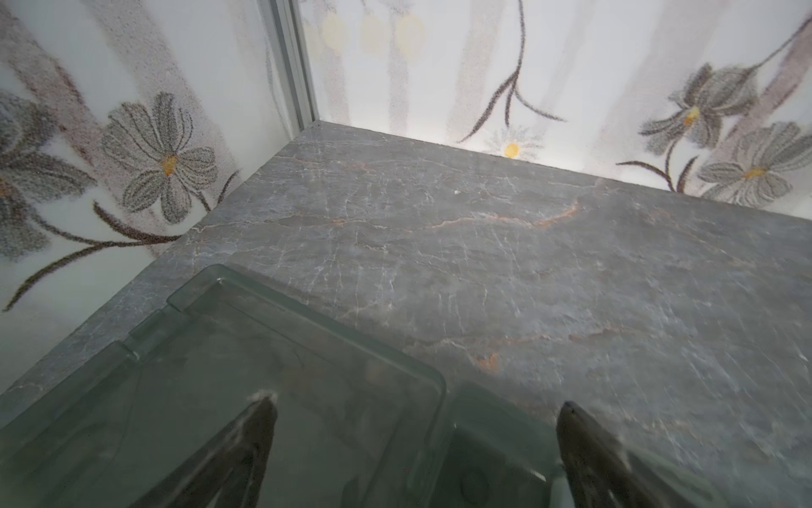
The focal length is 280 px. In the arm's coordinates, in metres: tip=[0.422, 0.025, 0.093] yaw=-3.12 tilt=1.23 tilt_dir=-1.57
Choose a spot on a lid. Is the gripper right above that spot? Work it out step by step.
Lid: pixel (235, 344)
Going straight down, the gripper lands at: (404, 464)
Offset right in the image ≈ -0.118 m
Offset up in the image ≈ 0.064 m
Image right, in the arm's axes = (cos(yaw), sin(yaw)) = (cos(-3.12), sin(-3.12)) = (-1.000, -0.022)
Image up, in the arm's axes = (-sin(yaw), cos(yaw)) = (0.022, -1.000)
Move = offset right × image right + offset up × image up = -0.118 × (-1.000, -0.022) + 0.064 × (0.022, -1.000) = (0.119, -0.061) m
Target = tip + move = (0.422, 0.025) + (0.119, -0.061) = (0.541, -0.036) m
Distance to move = √(0.119² + (-0.061)²) = 0.134 m
Lined up (within 0.02 m)? 0.134 ≥ 0.02, so no
